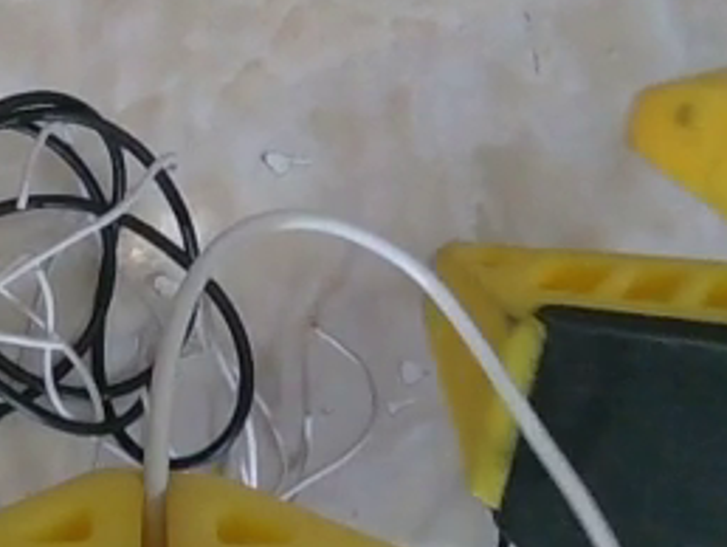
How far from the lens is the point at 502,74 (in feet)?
1.24

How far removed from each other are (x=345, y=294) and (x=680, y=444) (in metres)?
0.18

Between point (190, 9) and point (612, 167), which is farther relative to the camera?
point (612, 167)

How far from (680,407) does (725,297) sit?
1.9cm

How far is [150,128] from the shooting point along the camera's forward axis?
295 millimetres

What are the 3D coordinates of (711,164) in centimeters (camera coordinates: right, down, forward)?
(7.5, -2.5, 26.1)

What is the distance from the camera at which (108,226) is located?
28.0 centimetres

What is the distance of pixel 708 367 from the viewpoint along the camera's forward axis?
145 millimetres

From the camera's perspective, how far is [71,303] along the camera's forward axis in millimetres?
275

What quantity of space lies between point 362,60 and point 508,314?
0.639ft

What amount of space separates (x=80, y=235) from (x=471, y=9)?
16.5 cm

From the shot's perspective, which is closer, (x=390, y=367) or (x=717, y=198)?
(x=717, y=198)

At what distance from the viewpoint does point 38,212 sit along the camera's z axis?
27.2 centimetres

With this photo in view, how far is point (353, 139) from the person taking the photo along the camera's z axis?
33.6 cm

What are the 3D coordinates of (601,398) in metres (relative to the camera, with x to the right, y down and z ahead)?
(0.030, 0.016, 0.155)

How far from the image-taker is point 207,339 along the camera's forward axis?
29.6cm

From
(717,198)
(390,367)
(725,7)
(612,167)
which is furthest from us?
(725,7)

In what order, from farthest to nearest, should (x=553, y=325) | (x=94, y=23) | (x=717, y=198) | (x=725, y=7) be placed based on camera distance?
(x=725, y=7), (x=94, y=23), (x=717, y=198), (x=553, y=325)

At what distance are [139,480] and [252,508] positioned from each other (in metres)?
0.01

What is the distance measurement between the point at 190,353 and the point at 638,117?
0.12 metres

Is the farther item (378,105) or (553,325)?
(378,105)

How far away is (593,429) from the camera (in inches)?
6.21

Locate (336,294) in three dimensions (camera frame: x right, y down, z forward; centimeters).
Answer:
(-0.9, 0.6, 32.5)
